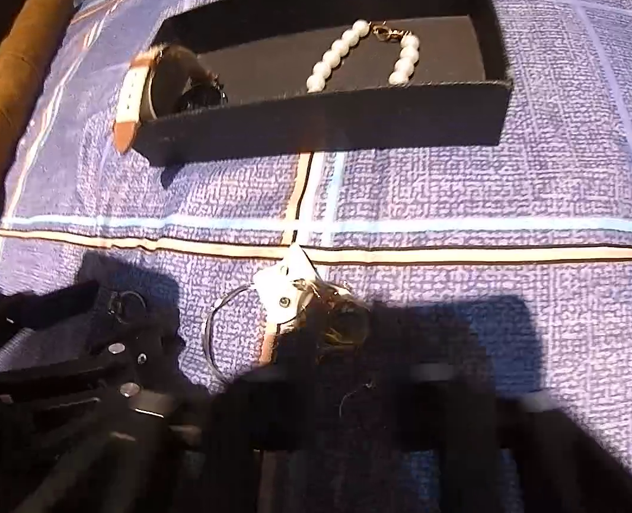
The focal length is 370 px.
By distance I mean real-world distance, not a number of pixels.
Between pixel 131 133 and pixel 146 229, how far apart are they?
0.186ft

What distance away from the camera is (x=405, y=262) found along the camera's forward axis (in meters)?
0.144

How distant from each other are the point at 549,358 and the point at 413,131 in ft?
0.357

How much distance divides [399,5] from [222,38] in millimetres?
120

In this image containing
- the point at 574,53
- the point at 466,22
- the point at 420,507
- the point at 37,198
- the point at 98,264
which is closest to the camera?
the point at 420,507

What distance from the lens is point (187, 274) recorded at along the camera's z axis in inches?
6.83

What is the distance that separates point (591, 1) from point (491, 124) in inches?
5.82

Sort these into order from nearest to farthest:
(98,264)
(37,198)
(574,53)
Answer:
(574,53) → (98,264) → (37,198)

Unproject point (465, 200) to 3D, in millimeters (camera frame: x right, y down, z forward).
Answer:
(62, -22, 142)

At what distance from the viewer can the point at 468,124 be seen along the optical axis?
13.4 centimetres

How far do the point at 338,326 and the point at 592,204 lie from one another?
12.0 centimetres

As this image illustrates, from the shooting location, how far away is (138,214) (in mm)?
195

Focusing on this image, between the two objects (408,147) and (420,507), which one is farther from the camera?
(408,147)

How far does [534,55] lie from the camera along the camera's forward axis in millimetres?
146

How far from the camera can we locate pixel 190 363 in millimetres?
159

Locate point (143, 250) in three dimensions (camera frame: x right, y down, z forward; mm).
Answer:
(-96, -1, 186)

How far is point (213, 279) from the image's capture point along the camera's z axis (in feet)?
0.554

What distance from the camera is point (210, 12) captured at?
18.7 centimetres

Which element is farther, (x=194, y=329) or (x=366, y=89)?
(x=194, y=329)

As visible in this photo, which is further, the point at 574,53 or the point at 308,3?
the point at 308,3

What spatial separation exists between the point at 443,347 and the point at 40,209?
0.302m

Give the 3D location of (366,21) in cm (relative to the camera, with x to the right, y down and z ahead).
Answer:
(2.9, -14.0, 18.4)

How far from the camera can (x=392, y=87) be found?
4.77 inches
